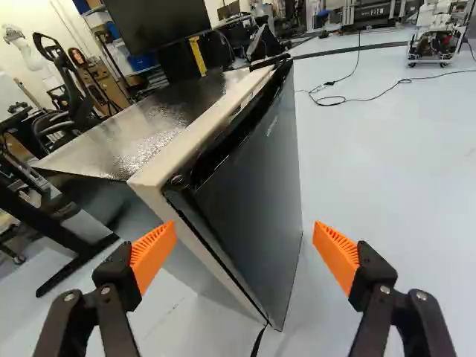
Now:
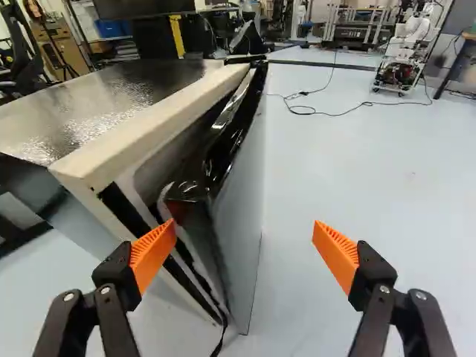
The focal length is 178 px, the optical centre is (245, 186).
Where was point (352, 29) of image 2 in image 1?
[373, 7]
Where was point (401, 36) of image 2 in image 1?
[432, 2]
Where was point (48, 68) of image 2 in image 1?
[96, 106]
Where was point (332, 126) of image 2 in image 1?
[367, 111]
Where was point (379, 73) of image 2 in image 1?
[413, 46]
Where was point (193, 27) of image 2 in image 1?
[210, 44]
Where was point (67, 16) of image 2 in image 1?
[104, 58]
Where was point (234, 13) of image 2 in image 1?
[247, 21]
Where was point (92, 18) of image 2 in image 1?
[125, 56]
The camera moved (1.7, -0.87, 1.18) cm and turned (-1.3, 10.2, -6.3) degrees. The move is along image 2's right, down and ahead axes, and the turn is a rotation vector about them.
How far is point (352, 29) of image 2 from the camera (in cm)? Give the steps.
In image 1: (373, 7)
Lens distortion: too large to triangulate
Depth ≈ 424.0 cm
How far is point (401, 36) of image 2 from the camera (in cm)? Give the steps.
In image 1: (432, 2)
Lens distortion: too large to triangulate
Depth ≈ 203.9 cm
